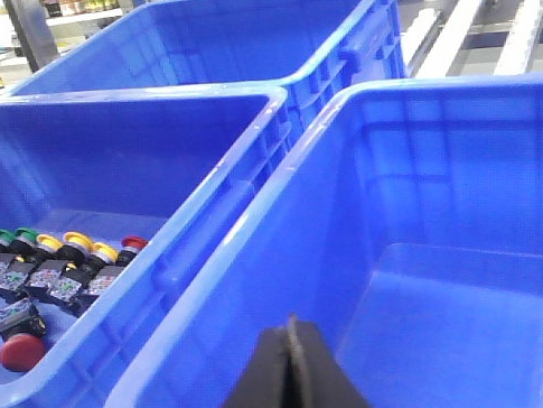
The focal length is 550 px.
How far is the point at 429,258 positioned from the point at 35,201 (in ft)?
1.681

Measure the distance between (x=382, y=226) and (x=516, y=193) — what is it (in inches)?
4.59

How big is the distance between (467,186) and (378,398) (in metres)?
0.179

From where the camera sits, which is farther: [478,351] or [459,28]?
[459,28]

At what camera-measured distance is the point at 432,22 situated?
0.952 m

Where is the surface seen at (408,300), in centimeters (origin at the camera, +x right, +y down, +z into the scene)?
(11.3, 8.0, 45.4)

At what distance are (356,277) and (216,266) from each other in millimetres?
188

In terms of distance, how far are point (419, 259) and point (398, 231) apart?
3.2cm

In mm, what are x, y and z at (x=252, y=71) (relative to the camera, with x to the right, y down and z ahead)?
(-30, -208, 871)

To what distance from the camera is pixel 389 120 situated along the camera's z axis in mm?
436

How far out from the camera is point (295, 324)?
0.110 m

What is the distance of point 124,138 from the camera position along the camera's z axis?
23.29 inches

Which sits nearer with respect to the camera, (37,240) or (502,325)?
(502,325)

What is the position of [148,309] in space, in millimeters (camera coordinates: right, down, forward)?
(-75, 64, 335)

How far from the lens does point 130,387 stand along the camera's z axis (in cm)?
25.1

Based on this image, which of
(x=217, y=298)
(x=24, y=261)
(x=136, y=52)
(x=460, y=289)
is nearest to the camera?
(x=217, y=298)

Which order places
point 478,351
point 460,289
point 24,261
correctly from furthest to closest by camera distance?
1. point 24,261
2. point 460,289
3. point 478,351

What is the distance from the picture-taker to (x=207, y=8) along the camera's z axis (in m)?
0.836

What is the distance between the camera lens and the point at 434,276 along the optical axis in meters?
0.468

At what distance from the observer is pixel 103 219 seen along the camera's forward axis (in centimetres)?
68.9

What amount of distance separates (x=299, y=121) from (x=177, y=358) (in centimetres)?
28.8

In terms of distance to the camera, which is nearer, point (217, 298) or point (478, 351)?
point (217, 298)

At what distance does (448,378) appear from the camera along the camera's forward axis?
39.1cm
